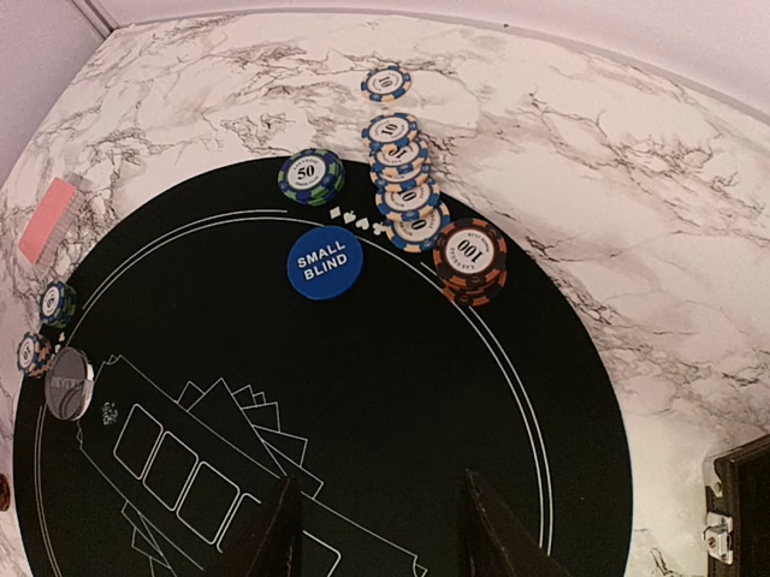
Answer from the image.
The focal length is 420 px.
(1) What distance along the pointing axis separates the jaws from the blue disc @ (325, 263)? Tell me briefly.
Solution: 17.0 centimeters in the pointing direction.
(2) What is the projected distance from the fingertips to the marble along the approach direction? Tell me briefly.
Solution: Close to 17.8 centimeters.
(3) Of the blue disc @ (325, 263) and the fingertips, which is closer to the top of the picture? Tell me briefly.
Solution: The blue disc @ (325, 263) is closer to the top edge than the fingertips.
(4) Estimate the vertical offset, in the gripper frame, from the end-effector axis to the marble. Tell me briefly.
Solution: Just 4.8 centimeters up.
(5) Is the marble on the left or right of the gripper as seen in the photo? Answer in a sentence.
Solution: For the marble, it's right.
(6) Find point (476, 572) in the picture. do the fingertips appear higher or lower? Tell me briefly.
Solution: In the picture, the fingertips appear higher than point (476, 572).
